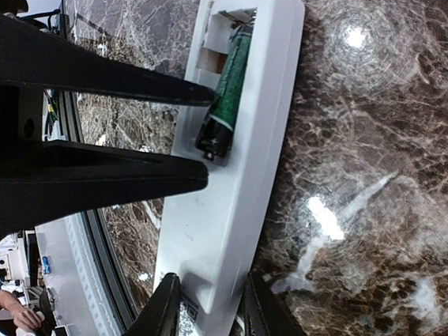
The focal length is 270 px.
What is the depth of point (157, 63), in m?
0.152
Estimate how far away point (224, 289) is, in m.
0.085
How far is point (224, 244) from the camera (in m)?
0.080
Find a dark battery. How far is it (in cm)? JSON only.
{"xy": [214, 140], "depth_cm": 8.0}
